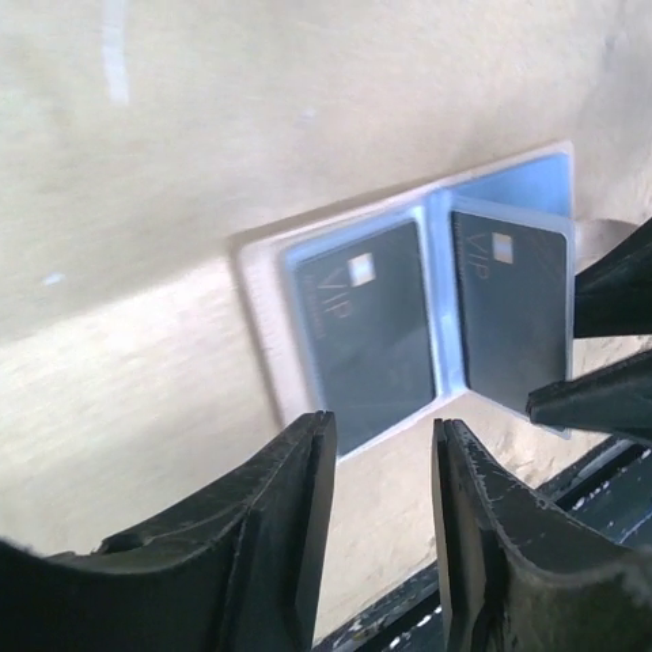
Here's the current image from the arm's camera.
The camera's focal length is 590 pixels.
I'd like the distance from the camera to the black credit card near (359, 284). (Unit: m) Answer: 0.224 metres.
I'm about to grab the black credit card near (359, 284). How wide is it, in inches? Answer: 2.0 inches.
